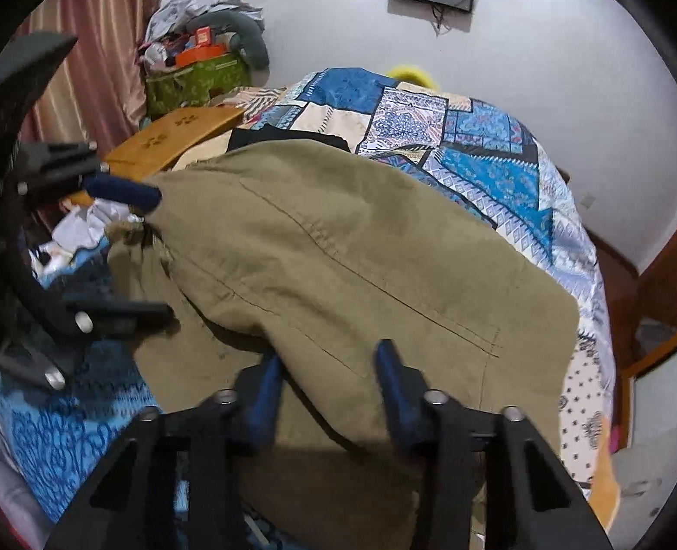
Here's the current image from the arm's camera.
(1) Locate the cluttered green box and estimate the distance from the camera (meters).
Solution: (193, 81), 1.006 meters
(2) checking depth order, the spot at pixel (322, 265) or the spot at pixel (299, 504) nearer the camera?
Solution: The spot at pixel (299, 504).
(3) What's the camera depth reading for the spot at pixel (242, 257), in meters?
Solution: 0.124 meters.
